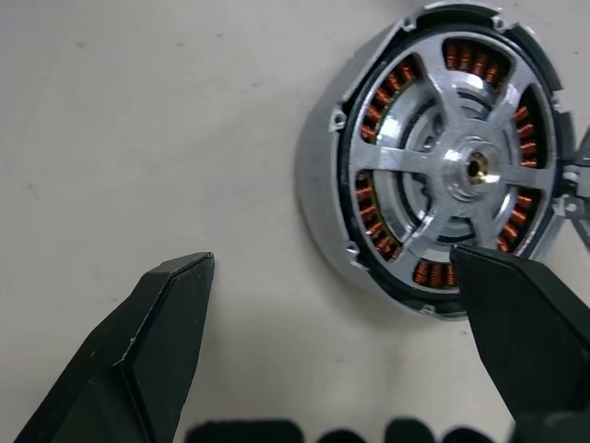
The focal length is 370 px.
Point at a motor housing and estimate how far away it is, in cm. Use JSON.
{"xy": [324, 199], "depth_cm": 10.5}
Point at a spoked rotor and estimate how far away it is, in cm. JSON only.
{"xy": [460, 165], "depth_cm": 10.8}
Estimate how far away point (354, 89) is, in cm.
9.4
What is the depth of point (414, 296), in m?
0.11
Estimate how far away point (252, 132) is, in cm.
11.7
